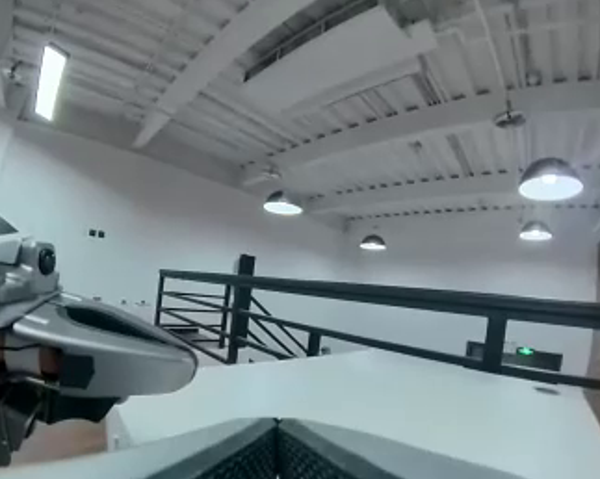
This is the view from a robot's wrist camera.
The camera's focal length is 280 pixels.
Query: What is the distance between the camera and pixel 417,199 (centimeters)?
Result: Roughly 481 cm from the viewpoint.
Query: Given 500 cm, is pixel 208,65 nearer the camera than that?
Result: Yep
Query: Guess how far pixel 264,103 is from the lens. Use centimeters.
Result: Pixel 264,103 sits about 263 cm away.
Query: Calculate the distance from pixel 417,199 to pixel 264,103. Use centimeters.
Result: Straight line: 328 cm.
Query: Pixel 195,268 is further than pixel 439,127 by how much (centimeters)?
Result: Around 148 cm, I think.
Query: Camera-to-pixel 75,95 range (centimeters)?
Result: 281 cm or so.
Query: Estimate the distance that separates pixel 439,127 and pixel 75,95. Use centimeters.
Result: Straight line: 429 cm.
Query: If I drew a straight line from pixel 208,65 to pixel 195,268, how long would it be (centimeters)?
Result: ~294 cm
